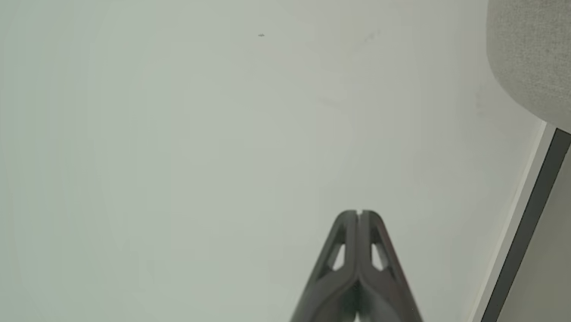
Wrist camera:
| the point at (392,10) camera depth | 59.3 cm |
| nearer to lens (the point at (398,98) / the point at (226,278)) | the point at (398,98) |
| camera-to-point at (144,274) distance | 80.6 cm |
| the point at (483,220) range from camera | 67.8 cm |
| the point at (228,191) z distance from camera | 72.6 cm |
